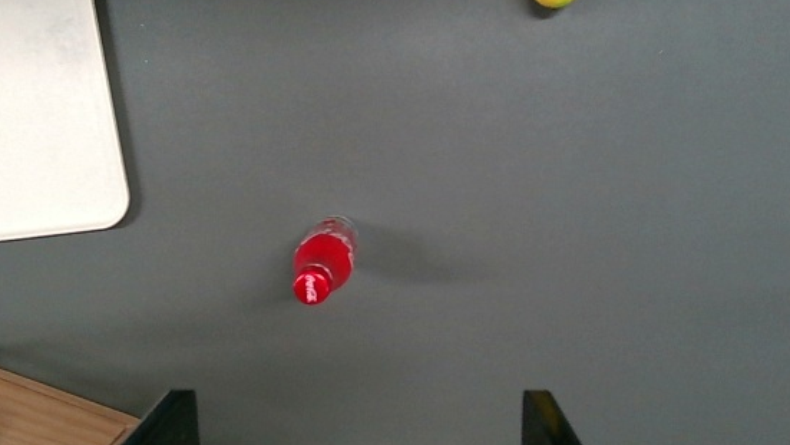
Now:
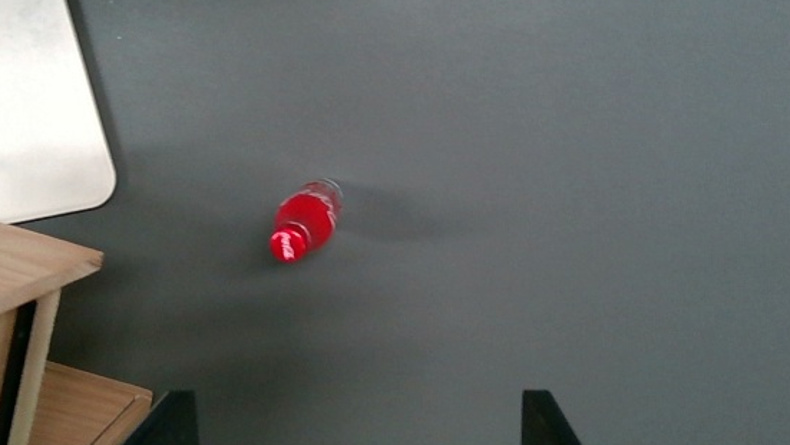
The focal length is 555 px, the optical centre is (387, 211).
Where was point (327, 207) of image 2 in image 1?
[348, 249]
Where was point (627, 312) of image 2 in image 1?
[632, 370]
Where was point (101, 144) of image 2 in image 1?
[117, 165]
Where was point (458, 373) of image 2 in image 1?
[459, 422]
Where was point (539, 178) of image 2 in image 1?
[554, 231]
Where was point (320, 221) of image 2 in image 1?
[341, 263]
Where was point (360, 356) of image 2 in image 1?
[362, 398]
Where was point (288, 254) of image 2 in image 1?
[312, 297]
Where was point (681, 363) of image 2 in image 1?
[683, 425]
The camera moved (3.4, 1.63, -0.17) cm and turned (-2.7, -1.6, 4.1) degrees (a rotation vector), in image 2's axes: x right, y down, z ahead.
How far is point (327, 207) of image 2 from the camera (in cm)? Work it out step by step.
Match in image 1: (348, 249)
Lens distortion: small
Without the rotation = (348, 249) rotated by (2.7, 1.6, -4.1) degrees = (365, 225)
Shift in x = 365 - 327 = 38 px
Pixels from centre = 365 - 387 = -22 px
Depth = (focal length * move right - pixels from centre * move ahead) / shift = (555 * 3.4 - (-22) * (-0.17)) / 38 = (1887 - 3.74) / 38 = 1883.26 / 38 = 49.6 cm
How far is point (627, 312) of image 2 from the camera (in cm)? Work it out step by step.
Match in image 1: (632, 370)
Lens distortion: small
Without the rotation = (632, 370) rotated by (2.7, 1.6, -4.1) degrees = (658, 326)
Shift in x = 658 - 627 = 31 px
Pixels from centre = 658 - 387 = 271 px
Depth = (focal length * move right - pixels from centre * move ahead) / shift = (555 * 3.4 - 271 * (-0.17)) / 31 = (1887 - (-46.07)) / 31 = 1933.07 / 31 = 62.4 cm
